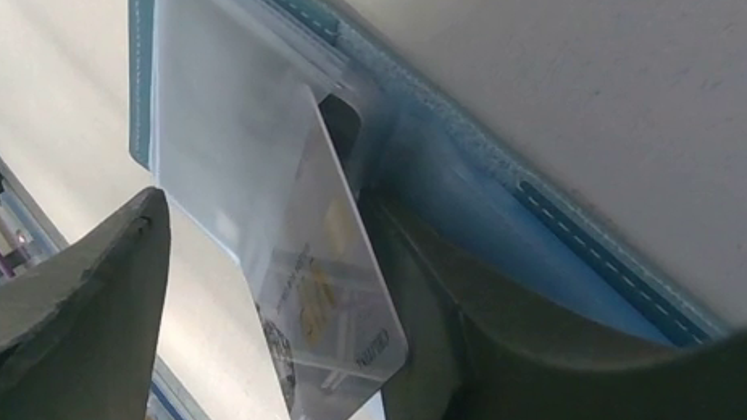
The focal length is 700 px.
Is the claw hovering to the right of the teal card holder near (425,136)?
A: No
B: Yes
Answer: A: No
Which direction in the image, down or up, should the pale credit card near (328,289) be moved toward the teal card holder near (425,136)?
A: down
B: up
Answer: B: up
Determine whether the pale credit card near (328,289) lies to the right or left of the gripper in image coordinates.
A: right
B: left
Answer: A: right
